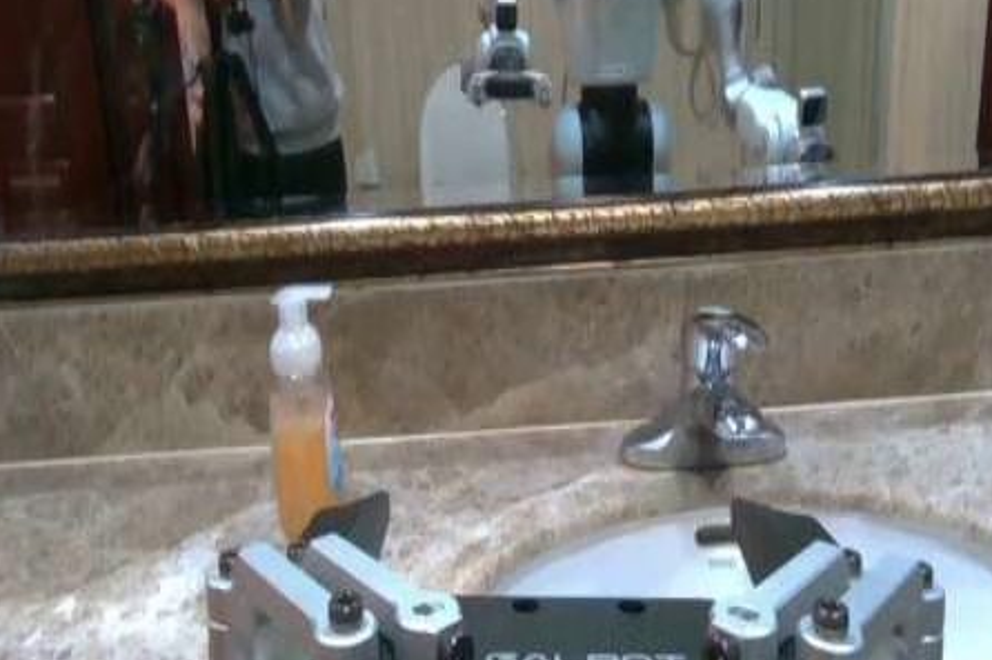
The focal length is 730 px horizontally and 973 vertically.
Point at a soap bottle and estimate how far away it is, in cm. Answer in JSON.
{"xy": [301, 407], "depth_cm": 55.9}
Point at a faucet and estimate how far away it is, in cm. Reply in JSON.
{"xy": [710, 425], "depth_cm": 66.0}
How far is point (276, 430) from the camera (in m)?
0.560
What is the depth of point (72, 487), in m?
0.634
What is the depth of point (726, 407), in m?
0.657
